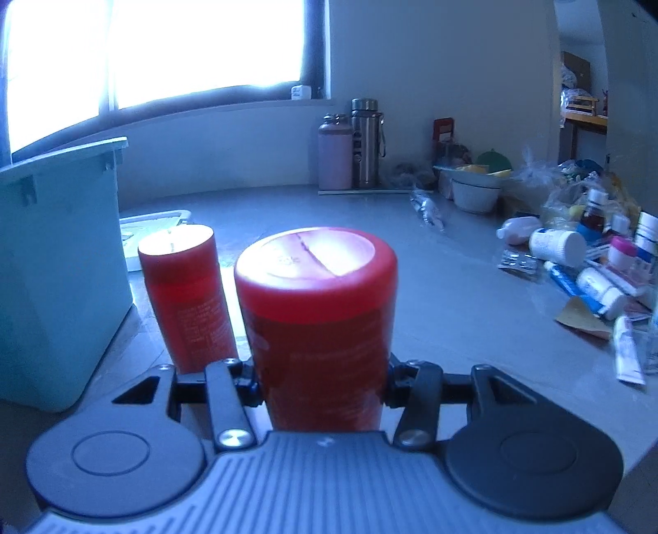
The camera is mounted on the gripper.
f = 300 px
Input: The bowl near [475, 193] or the wide red jar near [319, 325]: which one is farther away from the camera?
Output: The bowl
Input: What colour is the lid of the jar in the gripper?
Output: The lid is red.
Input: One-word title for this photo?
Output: Countertop
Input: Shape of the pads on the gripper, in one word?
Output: Round
Input: From where this photo was taken, how far away is point [324, 195]?
Output: 70.8 cm
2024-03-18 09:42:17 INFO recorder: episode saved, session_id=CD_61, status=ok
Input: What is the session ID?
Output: CD_61
